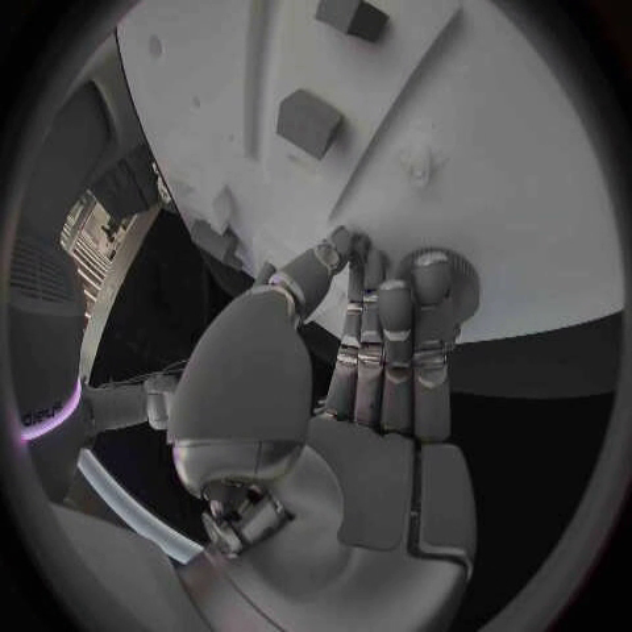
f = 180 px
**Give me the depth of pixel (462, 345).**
6.1 inches, roughly.

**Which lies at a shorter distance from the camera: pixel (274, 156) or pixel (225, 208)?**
Should be pixel (274, 156).

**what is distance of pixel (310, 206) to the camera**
4.3 inches or so.

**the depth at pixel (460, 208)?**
It's 2.5 inches away.

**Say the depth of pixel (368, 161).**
Close to 2.9 inches.

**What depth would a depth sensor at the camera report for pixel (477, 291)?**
About 3.1 inches.

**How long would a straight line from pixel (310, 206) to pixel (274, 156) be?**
1.4 inches

